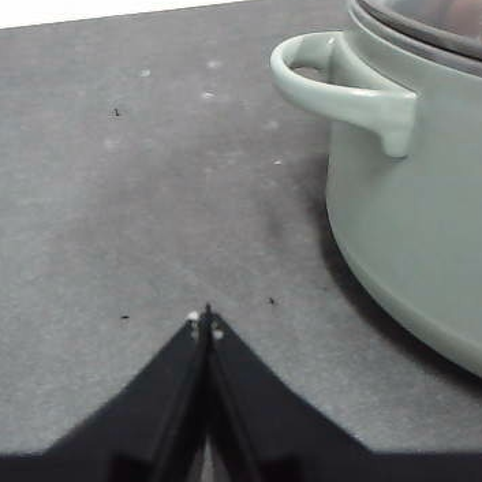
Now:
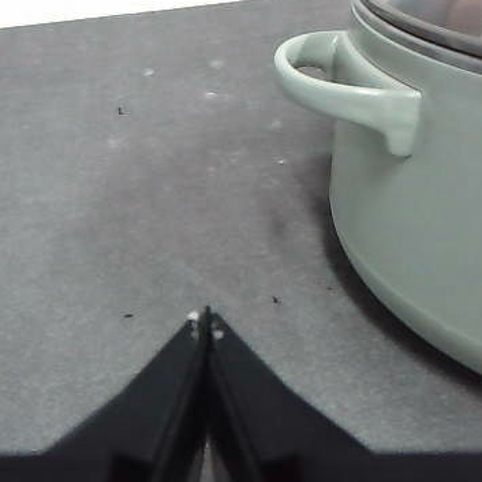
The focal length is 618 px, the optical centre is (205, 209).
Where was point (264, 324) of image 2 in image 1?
[260, 325]
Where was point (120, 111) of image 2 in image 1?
[117, 112]
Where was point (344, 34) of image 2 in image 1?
[340, 35]
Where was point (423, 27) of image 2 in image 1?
[419, 29]
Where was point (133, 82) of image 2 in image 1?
[130, 83]
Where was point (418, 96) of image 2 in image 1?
[414, 97]
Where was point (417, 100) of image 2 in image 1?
[412, 101]
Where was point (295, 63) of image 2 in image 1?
[291, 64]
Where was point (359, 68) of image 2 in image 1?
[355, 69]
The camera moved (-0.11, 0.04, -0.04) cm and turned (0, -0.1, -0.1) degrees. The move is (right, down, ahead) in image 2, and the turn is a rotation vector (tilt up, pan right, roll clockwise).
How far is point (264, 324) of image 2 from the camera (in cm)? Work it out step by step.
Match in image 1: (260, 325)
Lens distortion: small
With the camera's turn undone = (260, 325) rotated by (0, 0.1, 0.1) degrees = (261, 325)
Disparity in x = 261 − 264 = -3 px, too small to triangulate
Estimated depth ≈ 29.4 cm
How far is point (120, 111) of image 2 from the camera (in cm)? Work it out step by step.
Match in image 1: (117, 112)
Lens distortion: small
With the camera's turn undone = (117, 112) rotated by (0, 0.1, 0.1) degrees = (118, 112)
Disparity in x = 118 − 120 = -2 px, too small to triangulate
Estimated depth ≈ 51.1 cm
